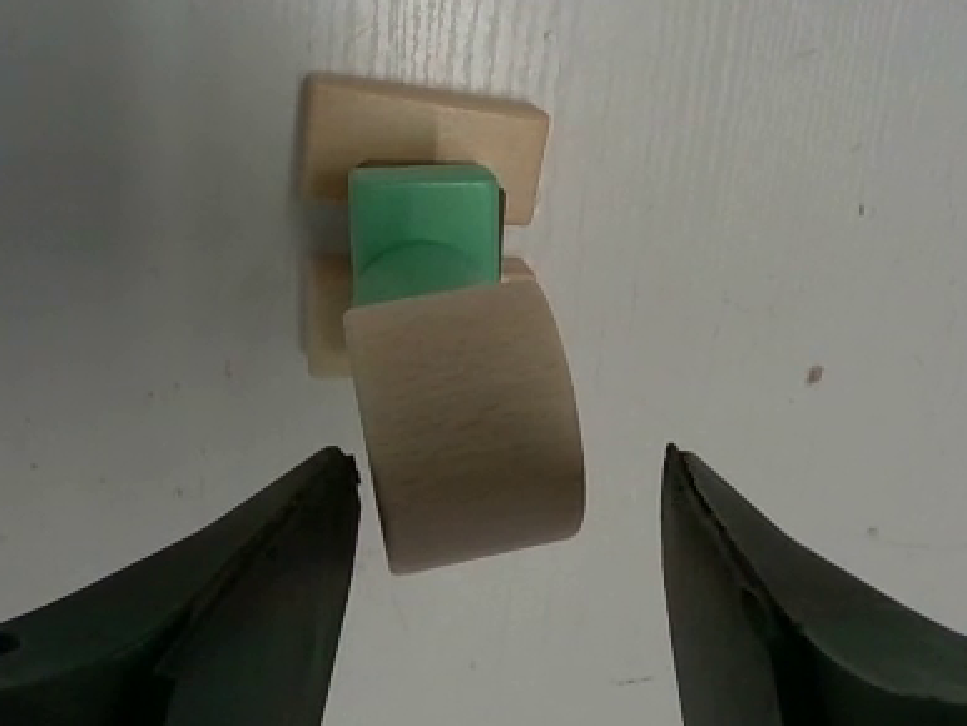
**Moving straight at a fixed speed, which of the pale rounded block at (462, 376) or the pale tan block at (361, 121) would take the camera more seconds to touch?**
the pale tan block

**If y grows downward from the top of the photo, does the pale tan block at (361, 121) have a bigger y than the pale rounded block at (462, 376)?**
no

